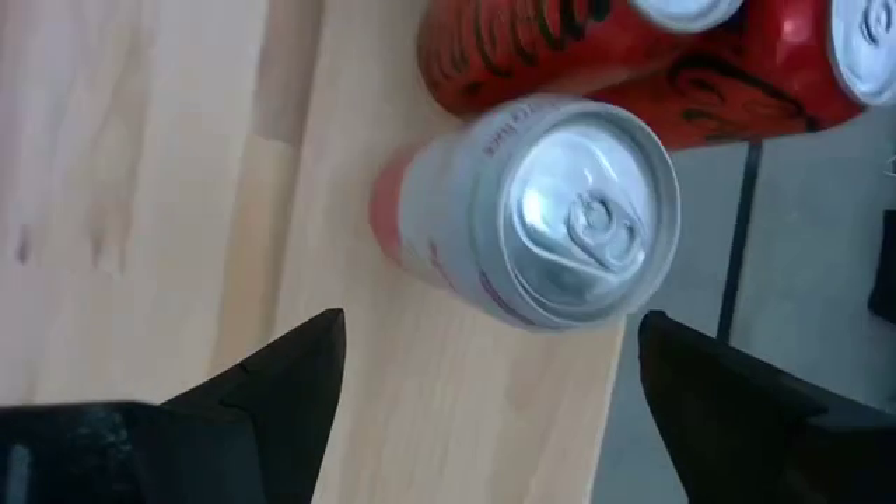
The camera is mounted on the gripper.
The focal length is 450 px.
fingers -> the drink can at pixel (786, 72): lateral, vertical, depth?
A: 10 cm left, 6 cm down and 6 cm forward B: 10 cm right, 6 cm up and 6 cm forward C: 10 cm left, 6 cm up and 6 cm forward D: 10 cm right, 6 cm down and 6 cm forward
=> B: 10 cm right, 6 cm up and 6 cm forward
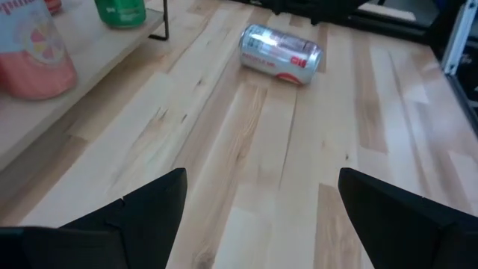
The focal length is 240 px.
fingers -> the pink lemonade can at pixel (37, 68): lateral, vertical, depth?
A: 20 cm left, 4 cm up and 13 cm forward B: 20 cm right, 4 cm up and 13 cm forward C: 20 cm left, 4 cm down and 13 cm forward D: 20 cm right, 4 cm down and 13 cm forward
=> A: 20 cm left, 4 cm up and 13 cm forward
